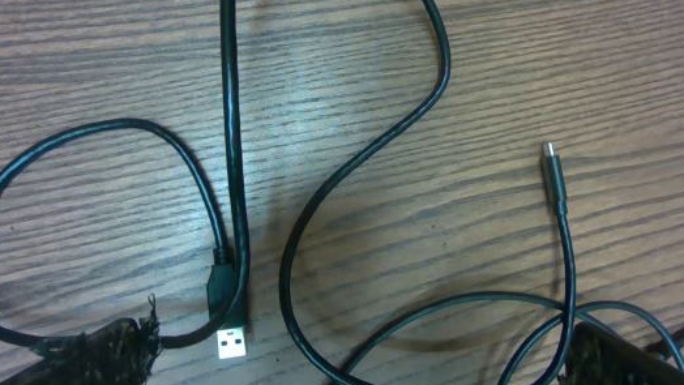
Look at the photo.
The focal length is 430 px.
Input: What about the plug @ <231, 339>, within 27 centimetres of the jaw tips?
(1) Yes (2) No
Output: (1)
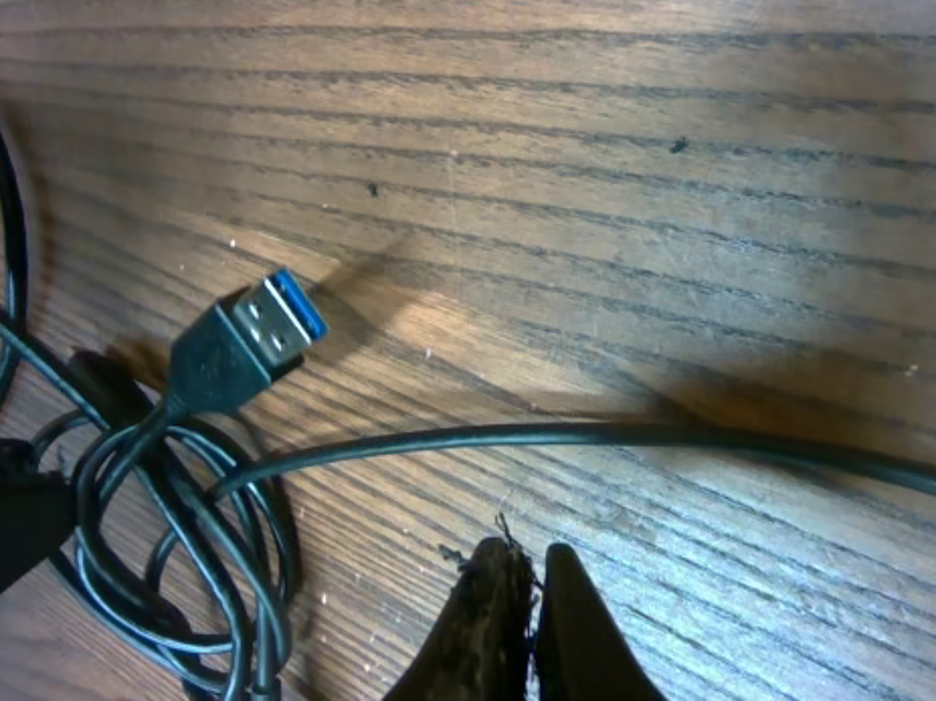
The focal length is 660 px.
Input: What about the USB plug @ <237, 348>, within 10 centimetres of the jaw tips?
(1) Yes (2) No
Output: (1)
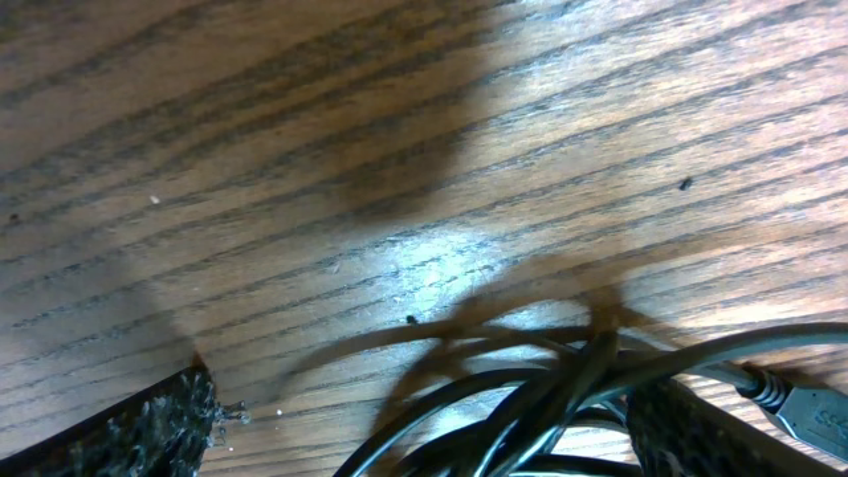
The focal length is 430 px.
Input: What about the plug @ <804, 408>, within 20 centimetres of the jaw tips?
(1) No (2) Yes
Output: (2)
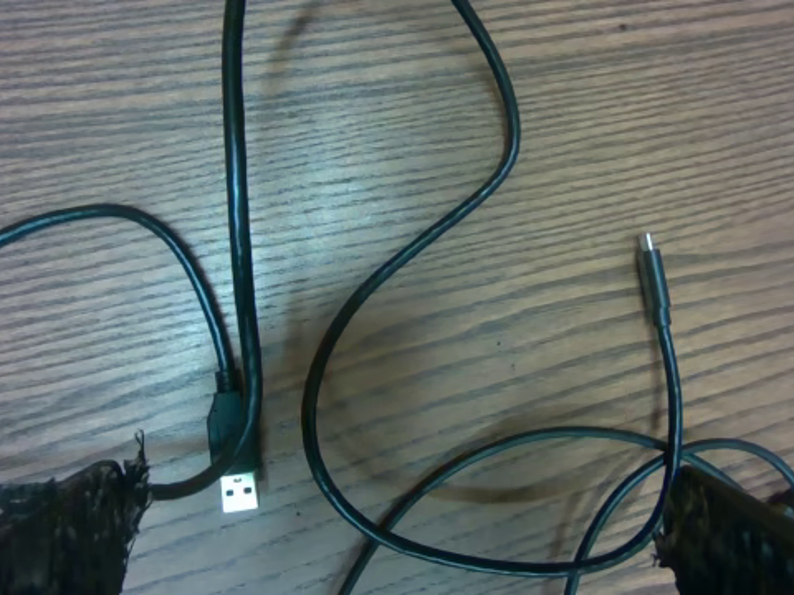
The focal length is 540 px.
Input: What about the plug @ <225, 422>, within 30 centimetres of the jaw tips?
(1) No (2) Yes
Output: (2)
